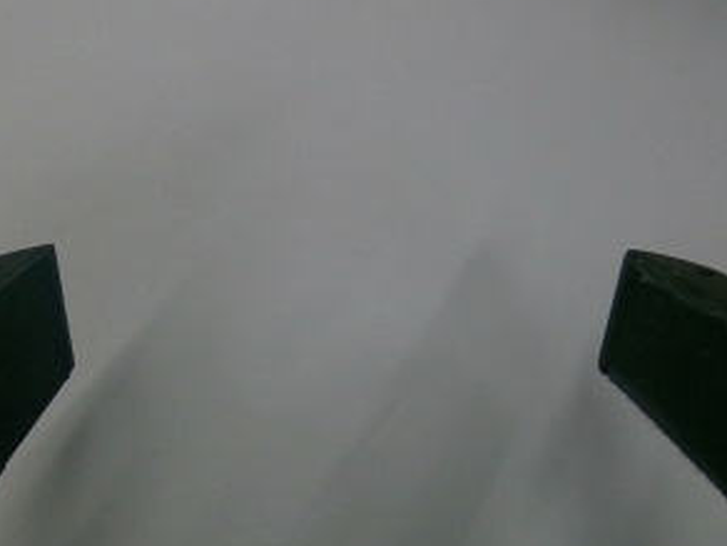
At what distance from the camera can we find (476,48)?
0.166 metres

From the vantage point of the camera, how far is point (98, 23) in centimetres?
15.2

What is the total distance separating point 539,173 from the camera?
15.0 cm

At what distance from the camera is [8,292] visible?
71 millimetres

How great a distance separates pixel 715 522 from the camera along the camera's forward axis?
0.114 m

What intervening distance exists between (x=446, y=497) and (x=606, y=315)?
58 millimetres

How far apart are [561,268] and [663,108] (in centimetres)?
6.9

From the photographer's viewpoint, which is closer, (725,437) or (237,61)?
(725,437)

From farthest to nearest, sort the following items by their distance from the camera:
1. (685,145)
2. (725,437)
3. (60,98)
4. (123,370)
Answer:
1. (685,145)
2. (60,98)
3. (123,370)
4. (725,437)

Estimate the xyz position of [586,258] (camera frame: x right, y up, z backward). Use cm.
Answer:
(5.4, 0.4, -13.9)

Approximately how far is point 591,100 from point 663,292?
0.099m

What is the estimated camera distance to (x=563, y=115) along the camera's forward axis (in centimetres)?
16.0

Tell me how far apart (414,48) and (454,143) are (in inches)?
1.37

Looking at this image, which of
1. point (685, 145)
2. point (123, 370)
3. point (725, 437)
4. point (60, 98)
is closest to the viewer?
point (725, 437)

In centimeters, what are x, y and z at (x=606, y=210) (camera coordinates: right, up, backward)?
(6.2, 1.6, -14.7)

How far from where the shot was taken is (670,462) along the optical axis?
118 millimetres

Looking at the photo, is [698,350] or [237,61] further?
[237,61]

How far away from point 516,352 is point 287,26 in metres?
0.113

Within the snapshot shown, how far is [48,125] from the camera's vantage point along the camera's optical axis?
13.3 cm

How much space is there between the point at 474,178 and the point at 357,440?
75mm

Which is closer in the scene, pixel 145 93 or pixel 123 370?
pixel 123 370

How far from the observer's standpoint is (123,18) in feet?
0.505

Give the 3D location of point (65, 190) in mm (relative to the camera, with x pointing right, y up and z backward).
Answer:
(-73, 20, -125)
